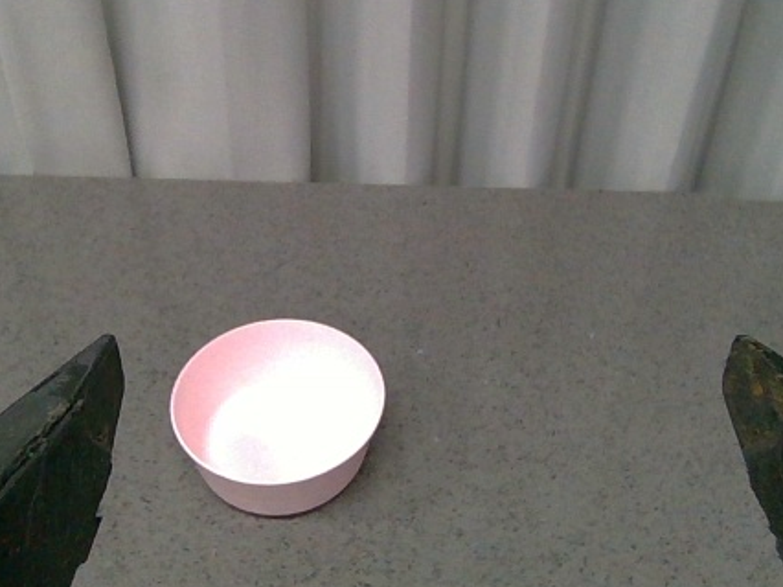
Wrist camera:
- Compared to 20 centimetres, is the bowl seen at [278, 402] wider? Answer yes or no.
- no
